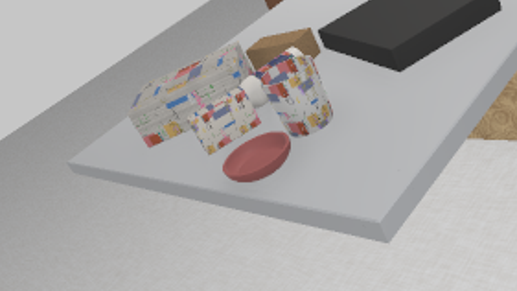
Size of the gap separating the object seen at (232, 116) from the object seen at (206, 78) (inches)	3.2
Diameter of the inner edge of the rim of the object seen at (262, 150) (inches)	3.4
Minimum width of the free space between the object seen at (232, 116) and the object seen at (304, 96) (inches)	2.5
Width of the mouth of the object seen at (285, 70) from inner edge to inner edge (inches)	2.9
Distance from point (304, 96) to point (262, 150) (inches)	3.9
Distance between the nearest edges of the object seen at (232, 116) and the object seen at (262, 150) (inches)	2.9
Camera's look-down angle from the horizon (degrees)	24
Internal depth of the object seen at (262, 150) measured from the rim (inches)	0.7
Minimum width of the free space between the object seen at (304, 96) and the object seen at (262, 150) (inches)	0.5
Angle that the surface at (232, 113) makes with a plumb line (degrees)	0
